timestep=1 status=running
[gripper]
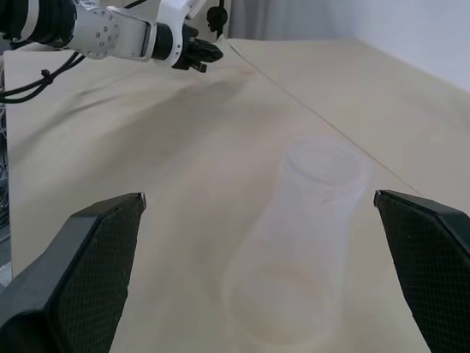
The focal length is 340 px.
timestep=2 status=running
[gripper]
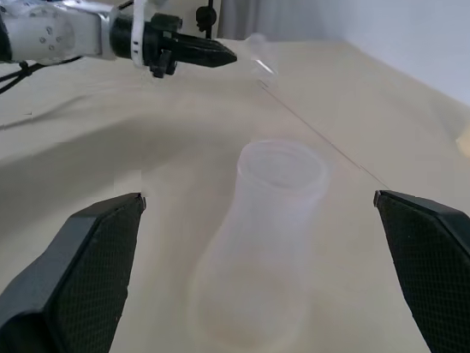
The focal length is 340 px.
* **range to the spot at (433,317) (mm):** 71
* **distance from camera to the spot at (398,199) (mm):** 90
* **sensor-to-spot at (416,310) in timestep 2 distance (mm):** 77
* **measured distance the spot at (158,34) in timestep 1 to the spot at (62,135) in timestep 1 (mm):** 178
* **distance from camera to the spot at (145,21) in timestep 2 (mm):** 381
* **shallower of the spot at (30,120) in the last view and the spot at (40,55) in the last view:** spot at (40,55) in the last view
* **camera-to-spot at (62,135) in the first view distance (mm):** 410
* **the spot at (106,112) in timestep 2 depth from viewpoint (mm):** 454
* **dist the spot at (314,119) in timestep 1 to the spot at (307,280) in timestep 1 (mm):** 307
